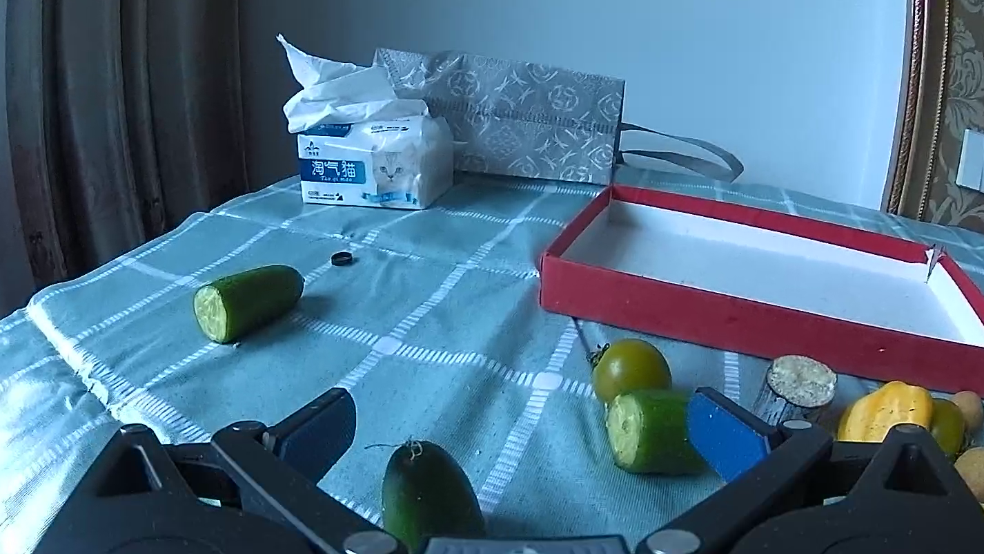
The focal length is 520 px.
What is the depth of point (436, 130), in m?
0.474
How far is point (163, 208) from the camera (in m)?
0.780
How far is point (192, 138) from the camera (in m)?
0.800
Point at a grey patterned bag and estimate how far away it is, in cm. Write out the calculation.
Position in the image: (519, 119)
Opposite edges: (550, 178), (564, 69)
Size in pixels = sqrt((564 - 550)^2 + (178 - 69)^2) = 110 px
Physical size ≈ 11.8 cm
Depth = focal length * physical size / size in pixels = 520 * 11.8 / 110 = 55.8 cm
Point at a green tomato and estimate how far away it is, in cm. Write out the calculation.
Position in the image: (630, 365)
Opposite edges: (592, 377), (665, 359)
Size in pixels = sqrt((665 - 592)^2 + (377 - 359)^2) = 75 px
Physical size ≈ 3.3 cm
Depth = focal length * physical size / size in pixels = 520 * 3.3 / 75 = 22.9 cm
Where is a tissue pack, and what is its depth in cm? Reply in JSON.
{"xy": [396, 162], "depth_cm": 44.3}
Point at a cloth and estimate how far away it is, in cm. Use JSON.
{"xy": [434, 331], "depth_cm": 28.3}
